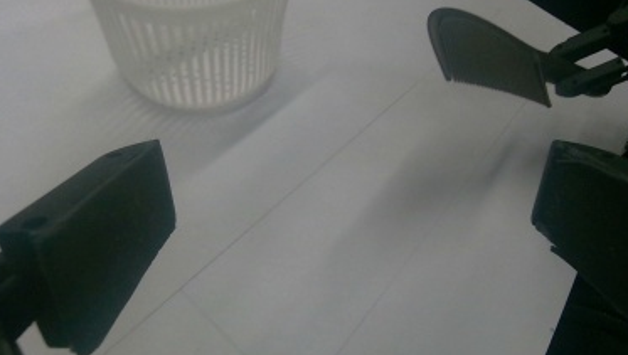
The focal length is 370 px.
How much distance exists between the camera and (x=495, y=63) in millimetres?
206

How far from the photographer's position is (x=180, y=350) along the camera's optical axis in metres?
0.197

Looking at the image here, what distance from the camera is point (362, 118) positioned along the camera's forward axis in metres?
0.312

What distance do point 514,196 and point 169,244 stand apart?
26.9 centimetres

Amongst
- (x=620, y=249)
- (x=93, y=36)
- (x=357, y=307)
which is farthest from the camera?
(x=93, y=36)

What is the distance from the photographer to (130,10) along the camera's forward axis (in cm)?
20.1

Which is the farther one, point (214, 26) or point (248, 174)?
point (248, 174)

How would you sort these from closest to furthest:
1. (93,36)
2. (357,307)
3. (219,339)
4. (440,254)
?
(219,339) → (357,307) → (440,254) → (93,36)

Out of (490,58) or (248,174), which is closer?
(490,58)

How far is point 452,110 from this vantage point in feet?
1.117

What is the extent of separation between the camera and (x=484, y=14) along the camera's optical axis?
441 millimetres

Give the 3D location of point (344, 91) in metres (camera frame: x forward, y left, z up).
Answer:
(0.324, -0.027, 0.076)

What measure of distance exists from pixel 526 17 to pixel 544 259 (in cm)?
34.2

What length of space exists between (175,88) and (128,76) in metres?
0.040

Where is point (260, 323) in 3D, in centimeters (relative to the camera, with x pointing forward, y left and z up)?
(21.1, 3.1, -8.5)

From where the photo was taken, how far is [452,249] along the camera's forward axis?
0.261 m

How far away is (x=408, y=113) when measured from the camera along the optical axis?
12.82 inches

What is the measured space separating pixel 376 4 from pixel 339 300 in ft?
1.071

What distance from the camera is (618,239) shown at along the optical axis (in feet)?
0.213

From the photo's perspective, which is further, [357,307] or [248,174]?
[248,174]

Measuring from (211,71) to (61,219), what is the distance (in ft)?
0.676

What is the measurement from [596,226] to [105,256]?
9.4 centimetres

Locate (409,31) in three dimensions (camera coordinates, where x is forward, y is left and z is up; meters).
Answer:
(0.392, -0.104, 0.157)
